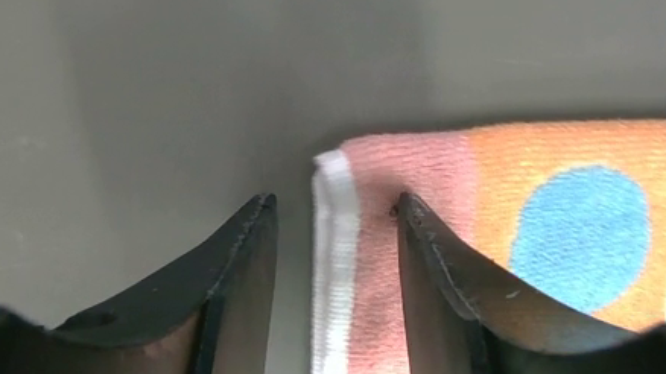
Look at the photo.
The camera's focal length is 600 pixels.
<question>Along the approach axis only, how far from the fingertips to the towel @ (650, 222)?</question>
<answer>0.5 cm ahead.</answer>
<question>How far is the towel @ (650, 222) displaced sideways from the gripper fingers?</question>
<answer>Should be 8.7 cm right.</answer>
